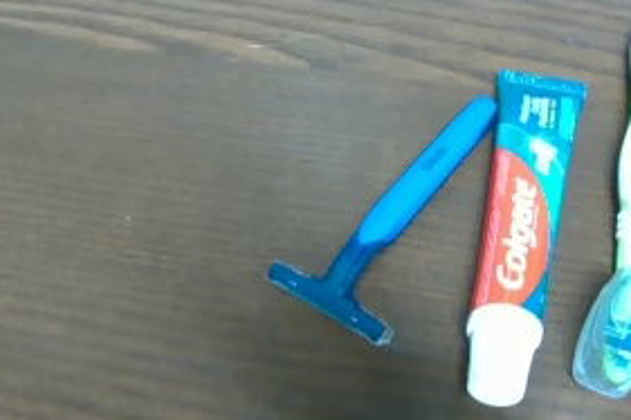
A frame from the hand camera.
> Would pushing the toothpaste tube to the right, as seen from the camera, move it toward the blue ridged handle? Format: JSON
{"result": "no"}
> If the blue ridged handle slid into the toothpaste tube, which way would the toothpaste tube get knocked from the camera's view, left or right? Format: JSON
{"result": "right"}
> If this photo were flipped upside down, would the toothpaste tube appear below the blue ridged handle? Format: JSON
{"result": "yes"}
